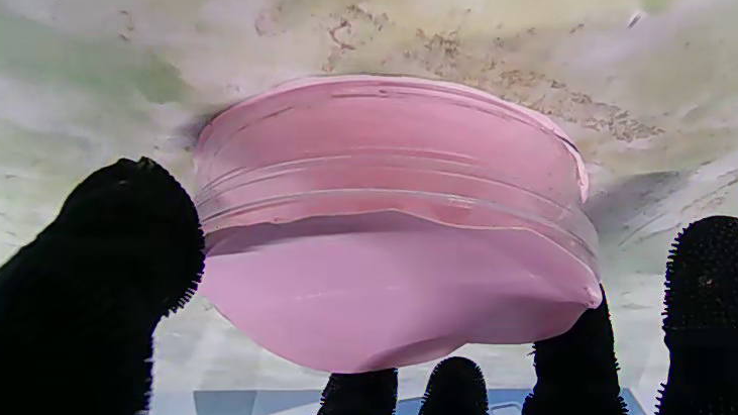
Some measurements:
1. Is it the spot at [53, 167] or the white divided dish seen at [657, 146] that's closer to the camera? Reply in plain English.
The camera can't see the white divided dish from here.
